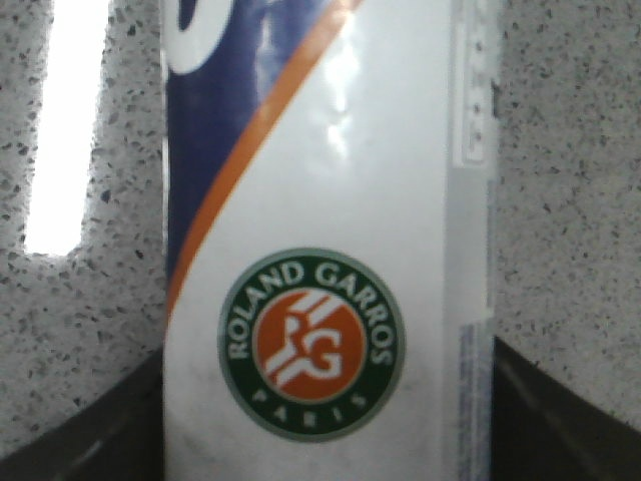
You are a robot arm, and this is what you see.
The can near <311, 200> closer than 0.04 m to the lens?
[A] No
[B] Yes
A
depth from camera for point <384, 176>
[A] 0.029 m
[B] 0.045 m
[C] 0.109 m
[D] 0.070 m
D
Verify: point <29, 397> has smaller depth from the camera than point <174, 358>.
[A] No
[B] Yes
A
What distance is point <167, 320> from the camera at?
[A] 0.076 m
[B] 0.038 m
A
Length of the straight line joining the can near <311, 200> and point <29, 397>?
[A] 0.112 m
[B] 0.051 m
A
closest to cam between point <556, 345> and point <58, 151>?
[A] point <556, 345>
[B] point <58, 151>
B
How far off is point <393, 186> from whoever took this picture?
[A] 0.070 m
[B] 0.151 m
A
